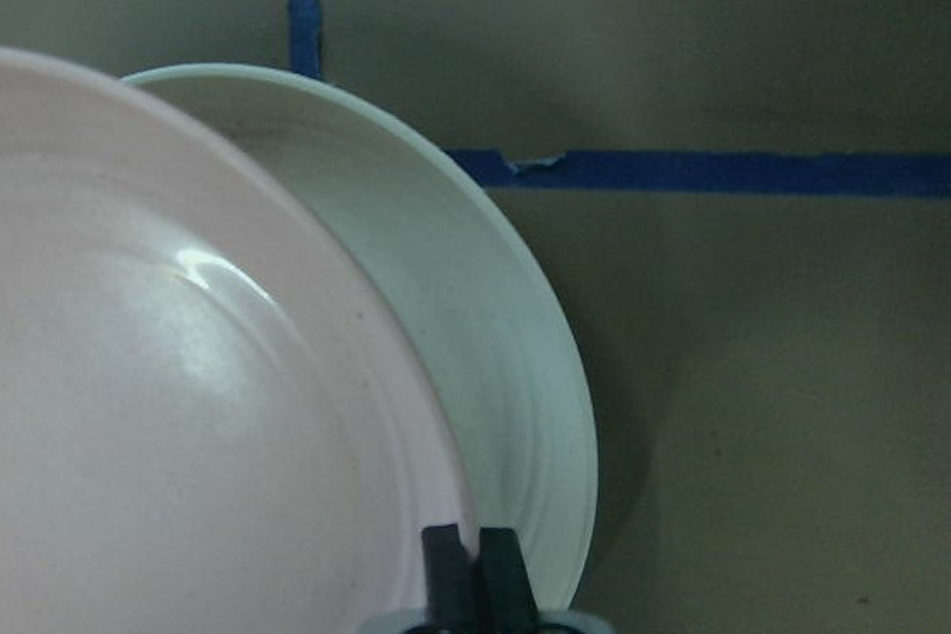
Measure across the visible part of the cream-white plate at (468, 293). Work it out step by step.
True size ~ 13.2 cm
Edge pixels: (252, 67), (595, 501)
Apparent size = sqrt((595 - 252)**2 + (501 - 67)**2) = 553 px
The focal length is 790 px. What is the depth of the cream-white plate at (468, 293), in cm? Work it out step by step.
Distance from the camera = focal length * true size / apparent size = 790 * 13.2 / 553 = 18.9 cm
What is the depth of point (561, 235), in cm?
20.6
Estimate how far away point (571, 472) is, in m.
0.196
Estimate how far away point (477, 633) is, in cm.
12.1
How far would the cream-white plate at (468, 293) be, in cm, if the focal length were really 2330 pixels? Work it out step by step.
Distance from the camera = focal length * true size / apparent size = 2330 * 13.2 / 553 = 55.6 cm
